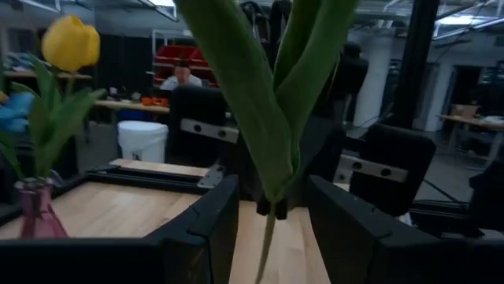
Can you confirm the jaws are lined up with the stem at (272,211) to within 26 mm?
Yes
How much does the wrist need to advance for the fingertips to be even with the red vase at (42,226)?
Around 0.156 m
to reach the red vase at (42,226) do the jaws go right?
No
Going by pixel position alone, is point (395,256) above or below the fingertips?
Below
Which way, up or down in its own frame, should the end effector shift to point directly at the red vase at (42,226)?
Down
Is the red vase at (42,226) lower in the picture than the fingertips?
Yes
